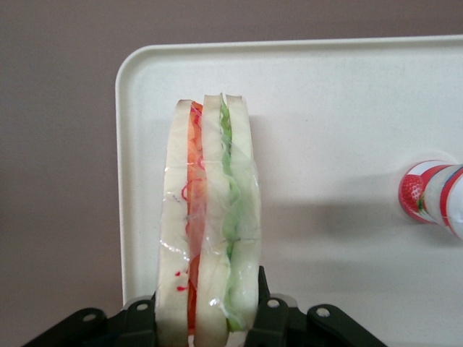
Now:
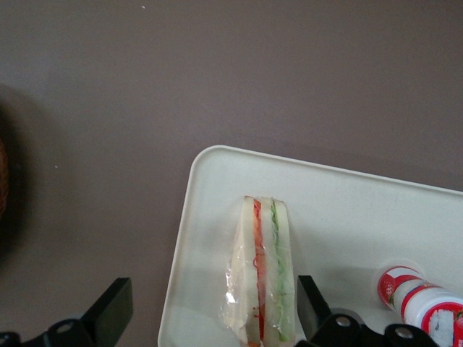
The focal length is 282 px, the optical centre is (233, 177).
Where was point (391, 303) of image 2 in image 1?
[422, 208]
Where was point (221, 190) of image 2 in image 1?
[164, 111]
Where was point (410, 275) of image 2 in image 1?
[440, 165]
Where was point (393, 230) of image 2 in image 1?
[406, 114]
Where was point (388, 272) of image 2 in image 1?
[410, 172]
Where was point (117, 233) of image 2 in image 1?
[45, 198]
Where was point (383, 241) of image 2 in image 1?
[394, 133]
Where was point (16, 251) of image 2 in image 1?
out of view
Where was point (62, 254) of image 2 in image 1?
out of view
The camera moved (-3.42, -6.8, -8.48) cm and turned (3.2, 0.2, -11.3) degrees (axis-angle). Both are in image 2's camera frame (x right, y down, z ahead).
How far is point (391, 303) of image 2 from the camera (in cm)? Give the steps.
Same point in image 1: (422, 208)
Lens distortion: small
Corrected for the turn = (422, 208) rotated by (-3.2, -0.2, 11.3) degrees = (411, 261)
Shift in y = 261 - 303 = -42 px
Pixels from centre = 261 - 177 = 84 px
Depth = (focal length · move down - pixels from centre · move ahead) / shift = (282 · (-6.8) - 84 · (-8.48)) / (-42) = (-1917.6 - (-712.32)) / (-42) = -1205.28 / (-42) = 28.7 cm
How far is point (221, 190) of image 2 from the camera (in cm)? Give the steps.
Same point in image 1: (164, 111)
Lens distortion: small
Corrected for the turn = (164, 111) rotated by (-3.2, -0.2, 11.3) degrees = (176, 115)
Shift in y = 115 - 190 = -75 px
Pixels from centre = 115 - 177 = -62 px
Depth = (focal length · move down - pixels from centre · move ahead) / shift = (282 · (-6.8) - (-62) · (-8.48)) / (-75) = (-1917.6 - 525.76) / (-75) = -2443.36 / (-75) = 32.6 cm
